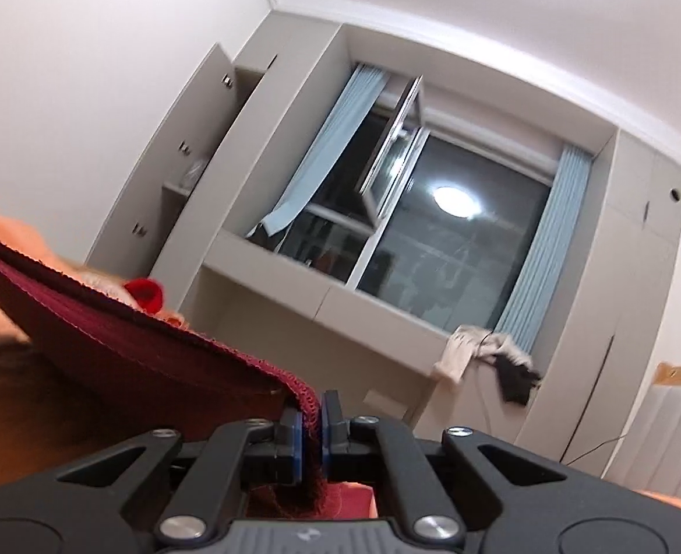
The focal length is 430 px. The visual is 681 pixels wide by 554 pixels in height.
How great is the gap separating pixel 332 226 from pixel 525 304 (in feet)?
4.643

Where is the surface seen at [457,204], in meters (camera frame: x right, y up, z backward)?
(0.860, 0.537, -3.086)

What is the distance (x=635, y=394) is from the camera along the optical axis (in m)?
1.785

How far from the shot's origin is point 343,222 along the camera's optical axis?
296.4 cm

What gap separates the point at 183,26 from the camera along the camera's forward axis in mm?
2100

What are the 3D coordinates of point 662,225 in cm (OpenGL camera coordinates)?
(186.6, 32.5, -199.4)

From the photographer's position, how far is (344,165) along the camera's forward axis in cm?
307.0

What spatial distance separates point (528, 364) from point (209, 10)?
2693mm

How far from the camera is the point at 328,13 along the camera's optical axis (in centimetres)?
265.1

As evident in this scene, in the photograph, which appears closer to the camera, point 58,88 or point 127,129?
point 58,88

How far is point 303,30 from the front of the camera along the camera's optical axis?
263.1cm

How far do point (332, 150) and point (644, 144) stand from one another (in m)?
2.064

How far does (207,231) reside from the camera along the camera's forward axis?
7.677 ft

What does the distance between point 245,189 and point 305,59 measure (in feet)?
3.194

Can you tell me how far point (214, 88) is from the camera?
2.565 metres

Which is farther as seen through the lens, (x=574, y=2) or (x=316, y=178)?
(x=316, y=178)

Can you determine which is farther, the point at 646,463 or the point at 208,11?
the point at 208,11

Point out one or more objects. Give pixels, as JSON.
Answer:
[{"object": "dark red garment", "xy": [119, 336]}]
